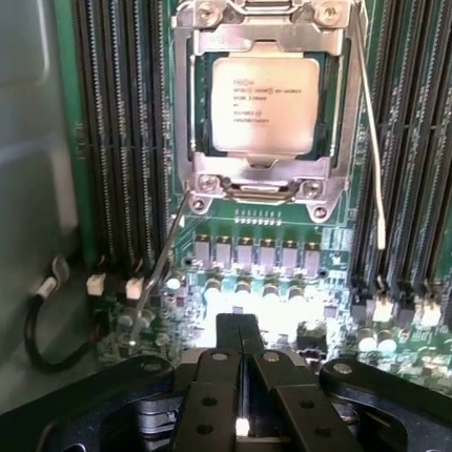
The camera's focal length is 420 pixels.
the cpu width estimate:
44 mm
